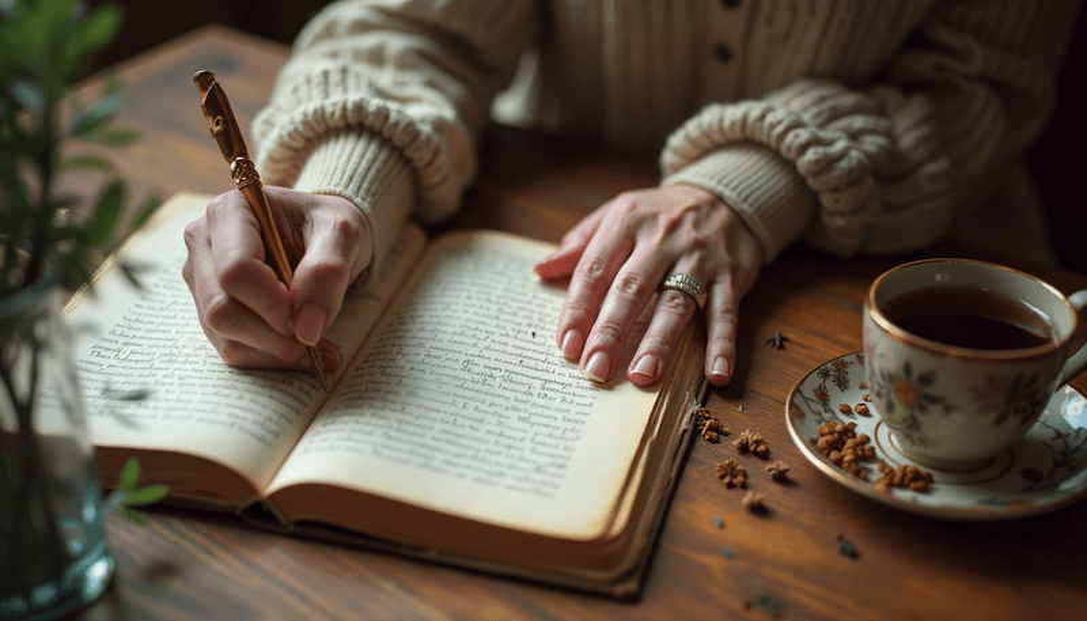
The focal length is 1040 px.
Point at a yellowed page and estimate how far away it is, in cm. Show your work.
Position in the image: (478, 402)
Opposite edges: (353, 367), (636, 446)
Span in the image = √((636 - 353)² + (446 - 367)²) = 294 px
Real span ≈ 12.5 cm
Distance = focal length × real span / span in the image = 1040 × 12.5 / 294 = 44.2 cm
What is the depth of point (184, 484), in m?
0.418
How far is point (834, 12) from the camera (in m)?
0.588
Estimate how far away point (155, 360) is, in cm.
46.6
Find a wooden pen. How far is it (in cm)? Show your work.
Position in the image: (247, 181)
Opposite edges: (201, 72), (326, 390)
Span in the image = √((326 - 201)² + (390 - 72)²) = 342 px
Real span ≈ 14.5 cm
Distance = focal length × real span / span in the image = 1040 × 14.5 / 342 = 44.1 cm
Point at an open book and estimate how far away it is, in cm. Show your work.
Position in the image: (397, 416)
Opposite edges: (76, 351), (680, 465)
Span in the image = √((680 - 76)² + (465 - 351)²) = 615 px
Real span ≈ 25.7 cm
Distance = focal length × real span / span in the image = 1040 × 25.7 / 615 = 43.5 cm
